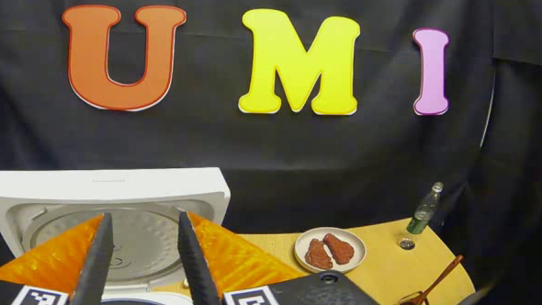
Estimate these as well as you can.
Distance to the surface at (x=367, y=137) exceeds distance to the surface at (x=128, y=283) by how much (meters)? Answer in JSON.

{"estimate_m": 0.494}

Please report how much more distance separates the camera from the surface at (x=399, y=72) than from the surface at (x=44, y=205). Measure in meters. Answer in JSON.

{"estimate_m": 0.583}

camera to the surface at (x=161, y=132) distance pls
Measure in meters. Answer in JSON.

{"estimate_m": 0.690}

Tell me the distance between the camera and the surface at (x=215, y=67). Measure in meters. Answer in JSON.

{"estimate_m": 0.675}

